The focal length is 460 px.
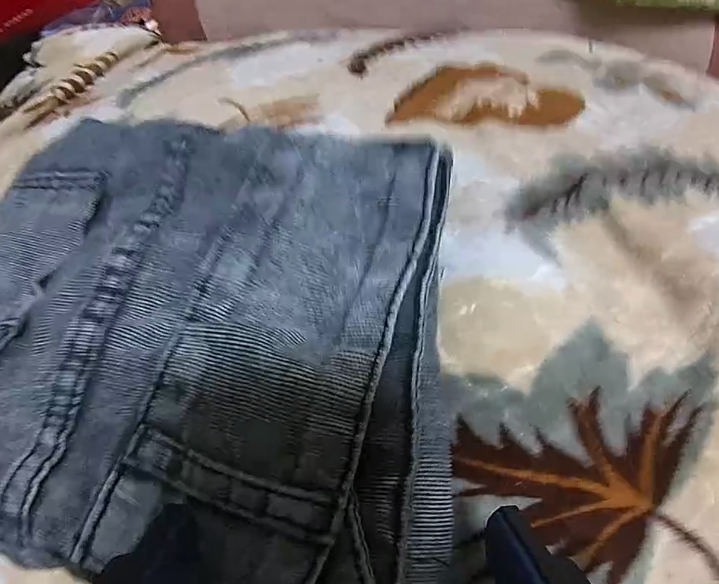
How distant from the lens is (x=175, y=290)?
14.5cm

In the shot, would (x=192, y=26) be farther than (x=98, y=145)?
Yes

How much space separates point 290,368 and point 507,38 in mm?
445

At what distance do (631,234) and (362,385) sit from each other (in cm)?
16.7

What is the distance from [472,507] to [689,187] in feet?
0.790

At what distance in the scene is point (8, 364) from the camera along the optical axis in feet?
0.400

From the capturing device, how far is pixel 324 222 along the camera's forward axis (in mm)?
159

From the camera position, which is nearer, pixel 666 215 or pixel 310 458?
pixel 310 458

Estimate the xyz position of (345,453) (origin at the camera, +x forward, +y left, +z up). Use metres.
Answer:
(0.111, 0.004, -0.041)

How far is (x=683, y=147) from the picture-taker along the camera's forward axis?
0.263m

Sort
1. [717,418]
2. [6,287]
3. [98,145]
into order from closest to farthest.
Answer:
[717,418]
[6,287]
[98,145]

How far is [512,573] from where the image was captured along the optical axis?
81 millimetres

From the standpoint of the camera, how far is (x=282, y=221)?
6.17 inches

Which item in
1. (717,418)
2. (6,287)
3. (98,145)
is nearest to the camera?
(717,418)

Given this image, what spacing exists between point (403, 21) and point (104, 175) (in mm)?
418

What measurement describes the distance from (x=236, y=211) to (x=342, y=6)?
44.0 cm

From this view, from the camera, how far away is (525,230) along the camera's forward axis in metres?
0.187

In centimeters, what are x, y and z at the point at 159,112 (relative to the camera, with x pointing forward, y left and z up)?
(33.8, 16.1, 15.8)

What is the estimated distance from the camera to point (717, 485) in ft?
0.384

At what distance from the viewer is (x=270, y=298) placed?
143 millimetres

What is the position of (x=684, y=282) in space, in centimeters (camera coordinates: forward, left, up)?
(17.2, -14.8, 1.2)

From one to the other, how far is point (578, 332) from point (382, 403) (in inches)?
3.57

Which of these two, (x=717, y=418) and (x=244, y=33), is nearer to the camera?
(x=717, y=418)
